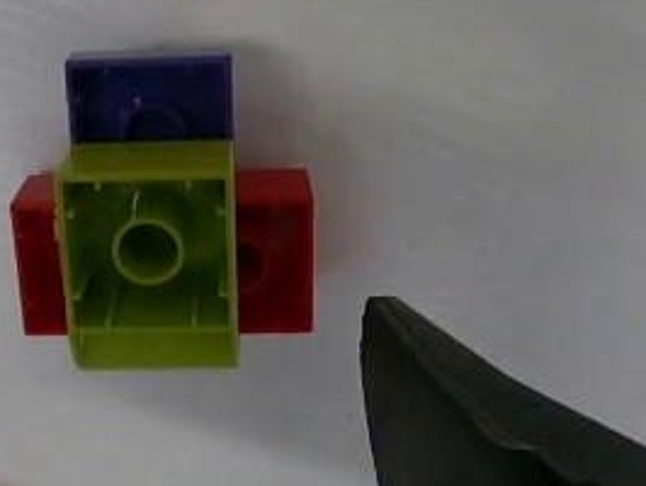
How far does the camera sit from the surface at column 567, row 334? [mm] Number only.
241

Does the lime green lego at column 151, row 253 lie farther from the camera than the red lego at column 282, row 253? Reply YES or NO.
NO

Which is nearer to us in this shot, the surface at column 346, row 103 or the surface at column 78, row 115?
surface at column 78, row 115

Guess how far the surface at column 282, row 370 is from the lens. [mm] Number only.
239

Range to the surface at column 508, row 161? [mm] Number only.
222

